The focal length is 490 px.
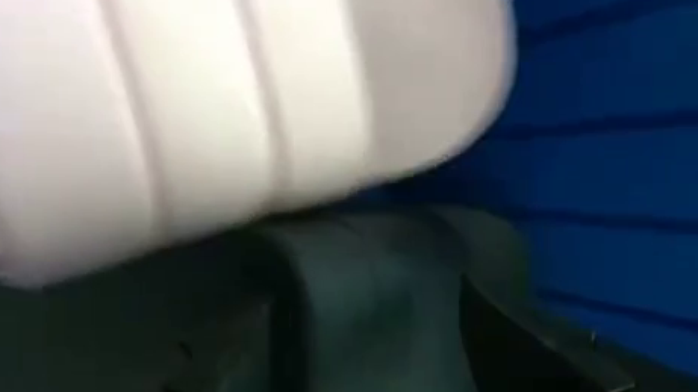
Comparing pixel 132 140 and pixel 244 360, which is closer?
pixel 244 360

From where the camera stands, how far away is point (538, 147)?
17.6 cm

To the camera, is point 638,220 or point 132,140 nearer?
point 132,140

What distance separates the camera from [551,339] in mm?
74

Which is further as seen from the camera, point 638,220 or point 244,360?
point 638,220

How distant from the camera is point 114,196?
0.318 ft

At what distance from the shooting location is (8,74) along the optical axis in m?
0.085

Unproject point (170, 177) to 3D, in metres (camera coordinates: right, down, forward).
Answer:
(-0.037, -0.004, 0.102)

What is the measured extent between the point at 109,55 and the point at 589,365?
0.316 ft

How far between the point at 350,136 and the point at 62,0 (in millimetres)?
69

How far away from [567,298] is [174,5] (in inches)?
6.36

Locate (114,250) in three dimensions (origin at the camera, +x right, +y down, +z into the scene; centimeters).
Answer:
(-5.0, 1.2, 10.3)

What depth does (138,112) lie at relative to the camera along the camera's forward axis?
0.317 ft

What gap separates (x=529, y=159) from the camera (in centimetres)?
18.0

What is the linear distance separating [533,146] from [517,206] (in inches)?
0.97

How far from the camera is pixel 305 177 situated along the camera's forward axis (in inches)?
4.83

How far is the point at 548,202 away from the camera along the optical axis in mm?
178
